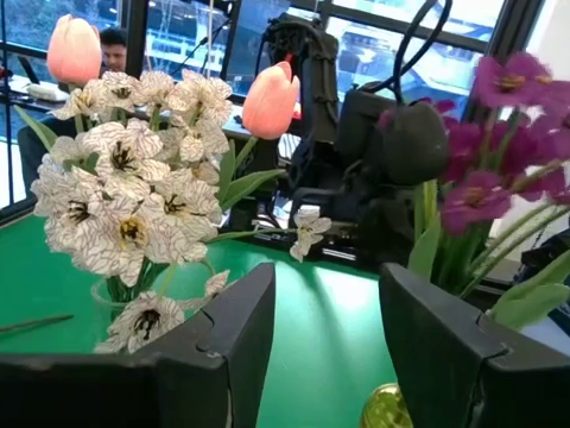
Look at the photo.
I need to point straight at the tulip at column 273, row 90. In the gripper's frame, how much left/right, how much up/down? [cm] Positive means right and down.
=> -2.3, -4.8
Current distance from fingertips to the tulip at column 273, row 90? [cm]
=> 17.2
